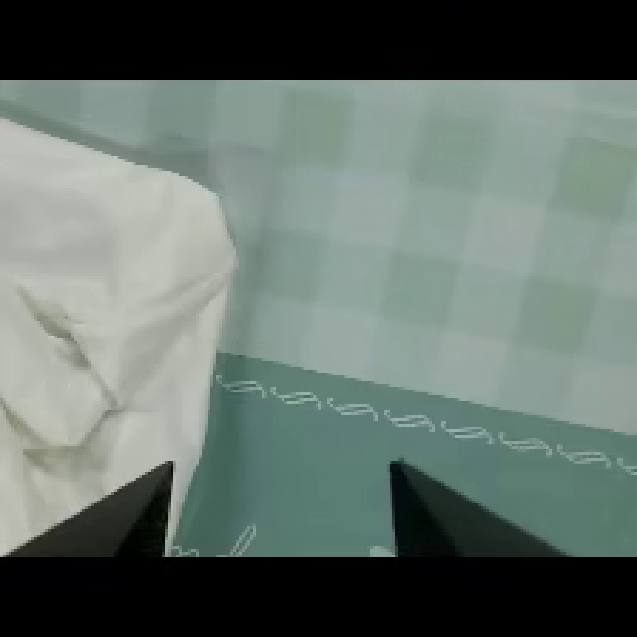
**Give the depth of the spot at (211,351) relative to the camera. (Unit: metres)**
Depth: 0.403 metres.

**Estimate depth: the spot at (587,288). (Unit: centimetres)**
Looks like 37.7 centimetres.

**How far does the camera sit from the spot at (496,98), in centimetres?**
It's roughly 36.0 centimetres from the lens.

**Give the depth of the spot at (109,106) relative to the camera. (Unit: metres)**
Estimated at 0.386 metres.

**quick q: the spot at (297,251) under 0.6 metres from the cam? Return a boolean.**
true

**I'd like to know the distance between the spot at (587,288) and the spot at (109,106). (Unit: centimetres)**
It comes to 29.8 centimetres.

